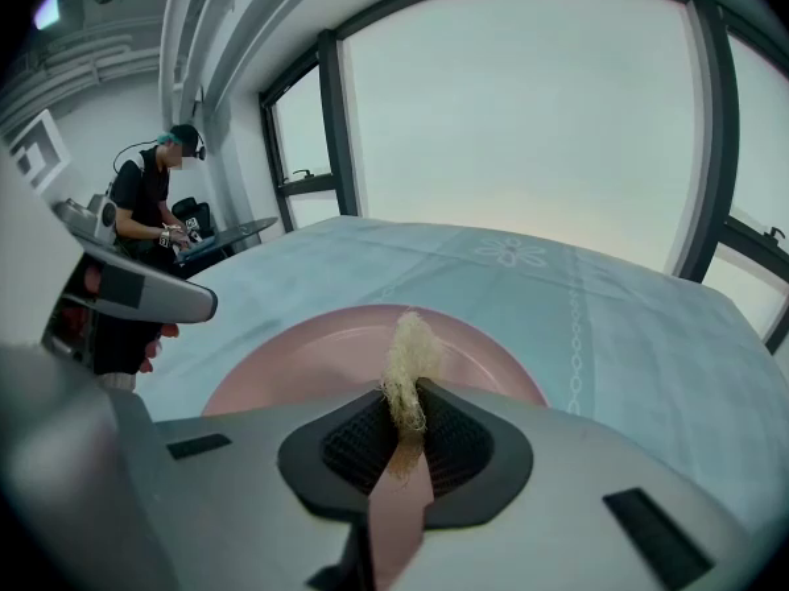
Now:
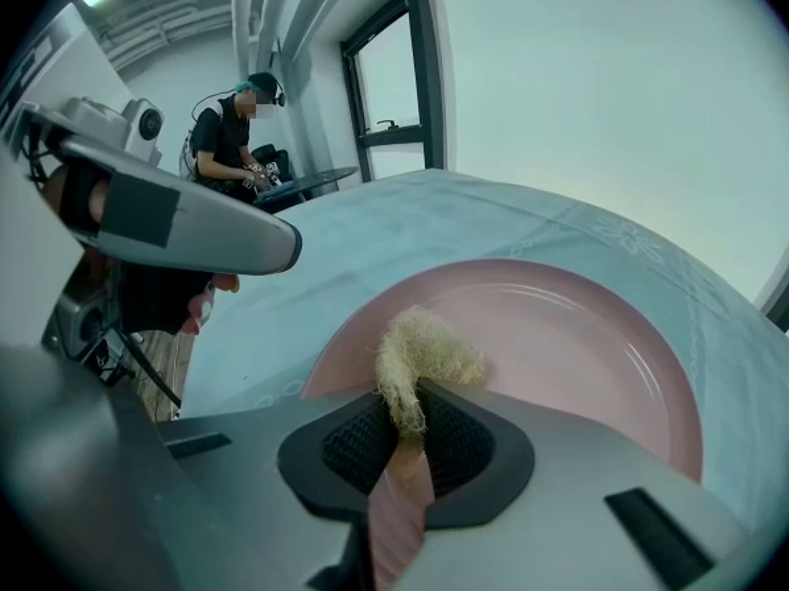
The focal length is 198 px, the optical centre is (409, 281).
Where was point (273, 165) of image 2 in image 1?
[193, 221]
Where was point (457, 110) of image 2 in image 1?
[363, 157]
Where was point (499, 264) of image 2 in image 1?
[353, 310]
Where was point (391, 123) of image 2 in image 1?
[306, 172]
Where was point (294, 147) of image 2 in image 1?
[215, 199]
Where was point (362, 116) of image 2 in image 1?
[279, 166]
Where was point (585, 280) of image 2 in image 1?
[428, 310]
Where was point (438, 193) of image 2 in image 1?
[338, 242]
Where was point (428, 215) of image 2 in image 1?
[321, 268]
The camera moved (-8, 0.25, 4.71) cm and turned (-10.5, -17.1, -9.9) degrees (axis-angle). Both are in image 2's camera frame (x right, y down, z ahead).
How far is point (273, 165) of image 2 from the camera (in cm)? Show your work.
In image 1: (193, 221)
Lens distortion: too large to triangulate
Depth by eye ≈ 108.9 cm
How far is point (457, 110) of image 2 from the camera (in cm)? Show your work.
In image 1: (363, 157)
Lens distortion: too large to triangulate
Depth by eye ≈ 82.7 cm
